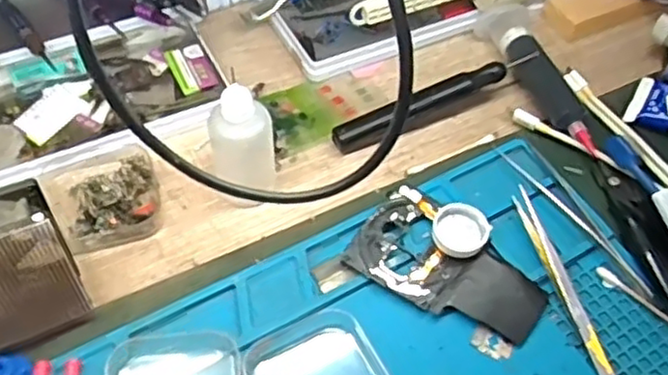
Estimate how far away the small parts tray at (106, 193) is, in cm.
39.8
